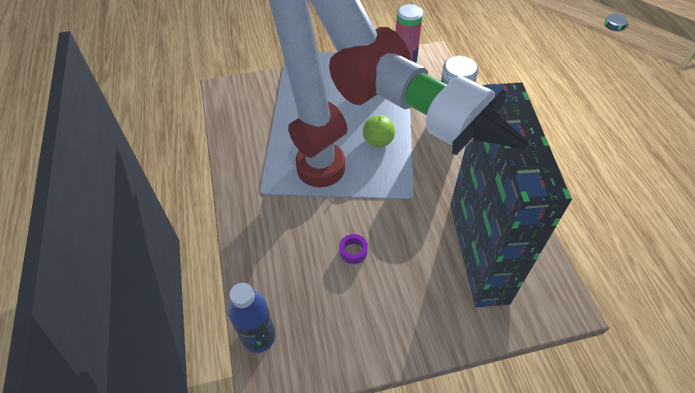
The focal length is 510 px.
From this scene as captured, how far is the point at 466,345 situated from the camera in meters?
0.760

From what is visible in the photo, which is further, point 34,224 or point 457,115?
point 34,224

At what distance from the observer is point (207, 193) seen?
169.5 cm

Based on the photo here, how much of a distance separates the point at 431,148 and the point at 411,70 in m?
0.427

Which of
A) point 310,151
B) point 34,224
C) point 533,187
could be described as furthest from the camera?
point 310,151

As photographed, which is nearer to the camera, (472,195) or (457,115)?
(457,115)

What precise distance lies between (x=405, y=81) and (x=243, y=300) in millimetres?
338

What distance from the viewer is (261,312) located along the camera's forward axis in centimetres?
67.9

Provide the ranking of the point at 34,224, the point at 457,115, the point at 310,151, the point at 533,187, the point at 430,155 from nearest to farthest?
the point at 457,115
the point at 533,187
the point at 34,224
the point at 310,151
the point at 430,155

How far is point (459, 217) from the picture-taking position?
0.854 metres

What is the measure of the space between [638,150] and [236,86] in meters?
1.445

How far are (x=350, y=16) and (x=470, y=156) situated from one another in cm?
29.1

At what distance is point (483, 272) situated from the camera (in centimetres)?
74.0

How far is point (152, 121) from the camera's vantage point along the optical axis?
1899 mm

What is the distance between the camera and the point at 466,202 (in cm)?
80.3

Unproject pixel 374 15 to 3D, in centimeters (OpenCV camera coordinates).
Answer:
(12.4, -81.8, 228.9)

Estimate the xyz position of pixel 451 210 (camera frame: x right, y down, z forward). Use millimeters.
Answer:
(186, 24, 902)

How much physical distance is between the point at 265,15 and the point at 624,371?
6.366 feet

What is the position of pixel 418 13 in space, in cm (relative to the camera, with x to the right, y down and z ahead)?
(14.4, -37.2, 103.2)

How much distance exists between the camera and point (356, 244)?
867mm

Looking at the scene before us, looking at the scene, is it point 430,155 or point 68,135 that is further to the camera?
point 430,155

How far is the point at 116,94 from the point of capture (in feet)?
6.529

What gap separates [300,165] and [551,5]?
1.879 meters
